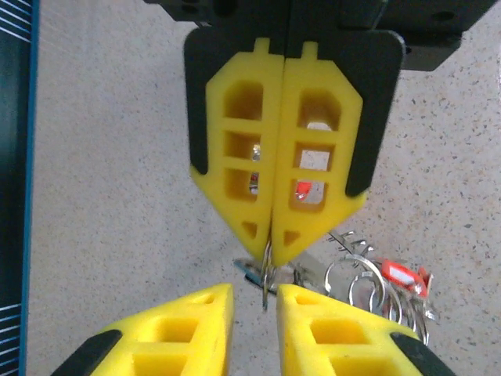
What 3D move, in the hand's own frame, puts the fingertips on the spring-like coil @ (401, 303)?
right 134 millimeters, down 147 millimeters, forward 133 millimeters

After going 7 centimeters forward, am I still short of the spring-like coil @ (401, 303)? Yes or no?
yes

